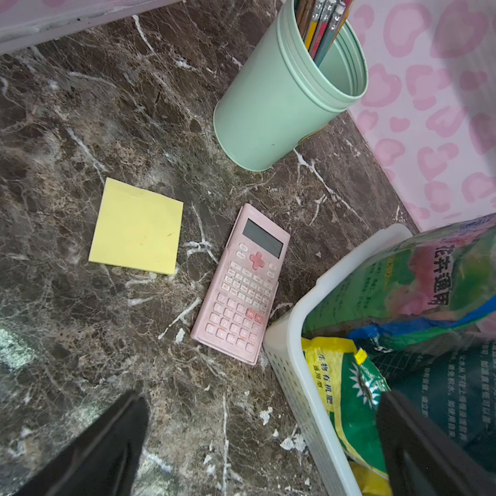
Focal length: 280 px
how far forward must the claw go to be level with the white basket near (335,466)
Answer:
6.6 cm.
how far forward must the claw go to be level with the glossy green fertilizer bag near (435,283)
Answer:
11.3 cm.
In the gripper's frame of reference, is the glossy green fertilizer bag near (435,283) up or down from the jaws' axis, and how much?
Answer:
Down by 2.9 cm.
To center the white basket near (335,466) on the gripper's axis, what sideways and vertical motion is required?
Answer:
Right by 6.1 cm and down by 16.8 cm.
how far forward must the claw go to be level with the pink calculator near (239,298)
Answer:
18.9 cm.
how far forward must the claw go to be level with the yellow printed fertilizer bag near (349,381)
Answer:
9.8 cm.
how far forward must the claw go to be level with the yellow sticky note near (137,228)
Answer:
18.7 cm.
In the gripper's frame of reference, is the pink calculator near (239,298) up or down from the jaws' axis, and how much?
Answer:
Down by 9.9 cm.
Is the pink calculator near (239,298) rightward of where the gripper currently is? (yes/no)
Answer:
No.
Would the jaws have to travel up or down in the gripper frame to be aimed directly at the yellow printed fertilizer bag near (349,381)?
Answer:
Down.
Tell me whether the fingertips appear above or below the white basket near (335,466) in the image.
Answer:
Above.
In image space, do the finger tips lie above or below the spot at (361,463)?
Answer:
Above.
